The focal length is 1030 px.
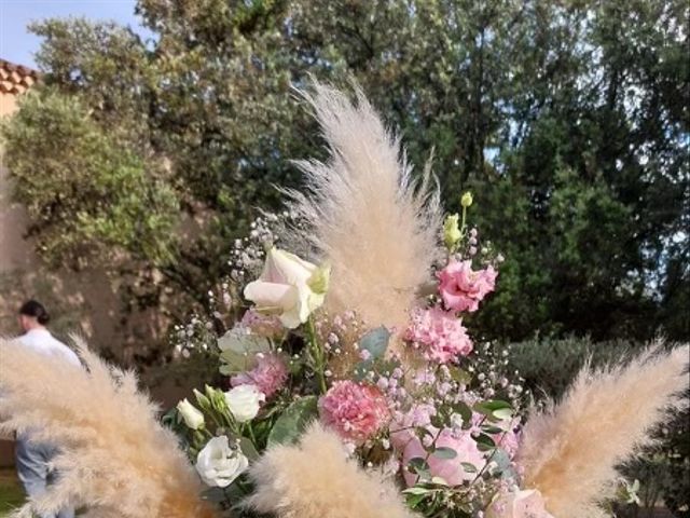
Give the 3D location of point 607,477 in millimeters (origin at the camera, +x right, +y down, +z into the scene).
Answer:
(332, 276, 1307)

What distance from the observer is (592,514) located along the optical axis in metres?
1.34

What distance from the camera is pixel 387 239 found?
1393mm

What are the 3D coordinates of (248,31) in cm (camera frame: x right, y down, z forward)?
(-101, -238, 1084)

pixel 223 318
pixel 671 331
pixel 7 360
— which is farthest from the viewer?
pixel 671 331

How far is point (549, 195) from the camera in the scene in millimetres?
8688

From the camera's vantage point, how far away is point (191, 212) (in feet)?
35.9

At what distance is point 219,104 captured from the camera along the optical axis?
10.1 metres

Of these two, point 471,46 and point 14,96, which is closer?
point 471,46

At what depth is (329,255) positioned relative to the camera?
142 cm

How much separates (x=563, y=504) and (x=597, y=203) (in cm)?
697

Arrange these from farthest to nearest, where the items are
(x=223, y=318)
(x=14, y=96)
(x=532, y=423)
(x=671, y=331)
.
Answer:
(x=14, y=96)
(x=671, y=331)
(x=223, y=318)
(x=532, y=423)

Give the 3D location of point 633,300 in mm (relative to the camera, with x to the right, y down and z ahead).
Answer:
(2441, 351, 8734)

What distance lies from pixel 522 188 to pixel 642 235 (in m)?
1.13

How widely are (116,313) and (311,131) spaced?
13.7 ft

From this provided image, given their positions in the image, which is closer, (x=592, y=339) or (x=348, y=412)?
(x=348, y=412)

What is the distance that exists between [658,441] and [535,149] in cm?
738

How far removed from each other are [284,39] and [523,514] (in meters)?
9.14

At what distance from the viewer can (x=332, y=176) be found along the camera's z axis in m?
1.42

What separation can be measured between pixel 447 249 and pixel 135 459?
1.79ft

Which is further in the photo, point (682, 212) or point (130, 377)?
point (682, 212)

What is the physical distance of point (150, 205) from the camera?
10156mm

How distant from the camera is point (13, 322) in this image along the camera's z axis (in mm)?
10492
